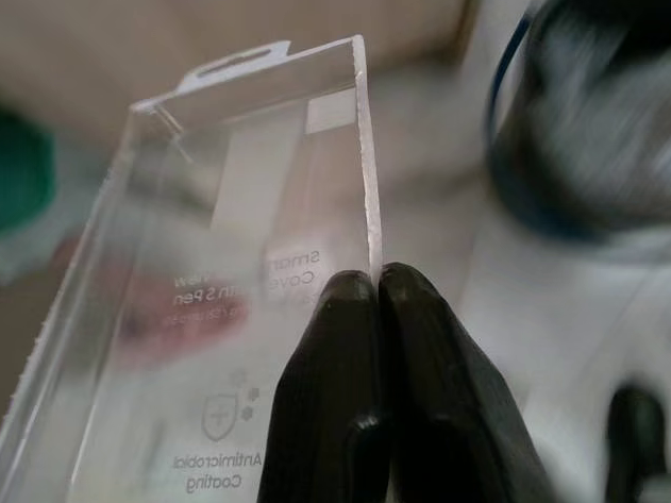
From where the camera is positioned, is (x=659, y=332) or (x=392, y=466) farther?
(x=659, y=332)

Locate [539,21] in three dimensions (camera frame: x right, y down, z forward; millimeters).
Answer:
(208, -234, 435)

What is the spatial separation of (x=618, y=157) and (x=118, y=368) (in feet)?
1.57

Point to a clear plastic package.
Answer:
[220,317]

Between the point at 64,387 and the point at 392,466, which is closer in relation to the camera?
the point at 392,466

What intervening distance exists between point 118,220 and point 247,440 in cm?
9.5

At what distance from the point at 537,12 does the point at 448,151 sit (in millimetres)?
368

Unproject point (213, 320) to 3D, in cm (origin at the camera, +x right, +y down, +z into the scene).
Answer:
(-3.8, 2.2, 13.6)

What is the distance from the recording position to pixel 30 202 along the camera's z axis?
0.85m

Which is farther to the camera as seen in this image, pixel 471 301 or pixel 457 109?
pixel 457 109

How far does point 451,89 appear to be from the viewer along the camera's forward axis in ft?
2.71

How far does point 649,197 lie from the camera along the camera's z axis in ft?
1.38

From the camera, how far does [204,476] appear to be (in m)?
0.11

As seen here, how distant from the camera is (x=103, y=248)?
15.1 centimetres

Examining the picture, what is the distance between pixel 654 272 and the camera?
620 millimetres

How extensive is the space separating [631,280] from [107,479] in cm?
70.5

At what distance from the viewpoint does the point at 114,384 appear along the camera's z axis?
13.5 centimetres

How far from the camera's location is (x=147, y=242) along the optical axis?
158mm
